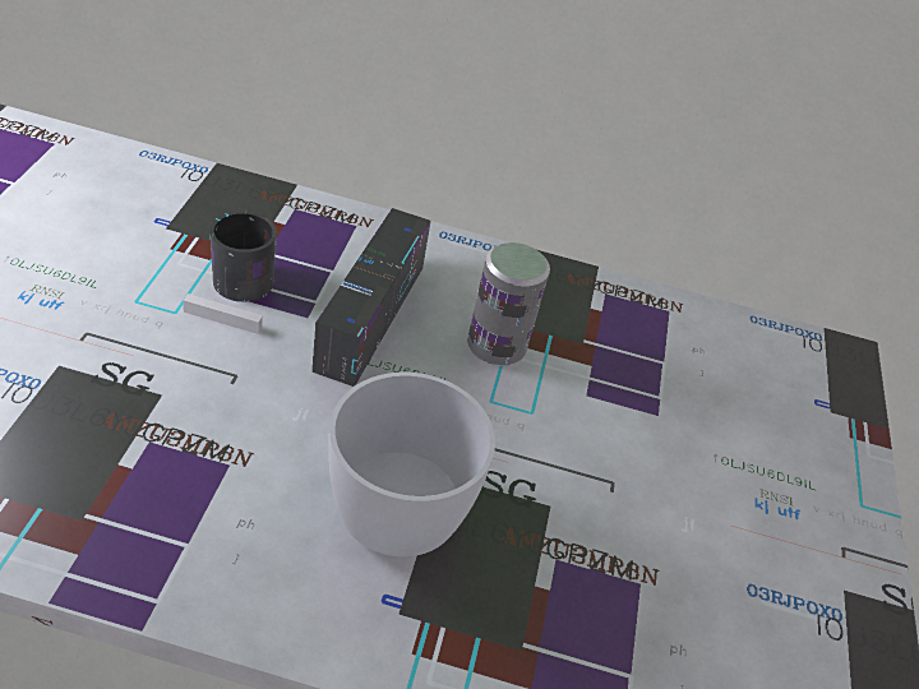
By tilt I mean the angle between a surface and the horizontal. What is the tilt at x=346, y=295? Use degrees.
0
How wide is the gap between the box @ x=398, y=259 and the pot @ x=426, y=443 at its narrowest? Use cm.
7.9
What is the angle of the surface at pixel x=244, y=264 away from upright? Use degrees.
2
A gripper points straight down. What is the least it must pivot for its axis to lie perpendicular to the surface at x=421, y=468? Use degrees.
0
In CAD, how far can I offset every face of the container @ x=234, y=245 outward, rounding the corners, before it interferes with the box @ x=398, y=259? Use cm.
8.9
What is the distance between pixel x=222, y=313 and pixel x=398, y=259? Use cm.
19.2
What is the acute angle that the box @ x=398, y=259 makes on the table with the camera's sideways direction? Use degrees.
72
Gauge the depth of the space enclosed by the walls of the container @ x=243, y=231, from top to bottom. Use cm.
6.7
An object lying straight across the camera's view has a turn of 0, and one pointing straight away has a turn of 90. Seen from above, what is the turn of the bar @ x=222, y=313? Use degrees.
14
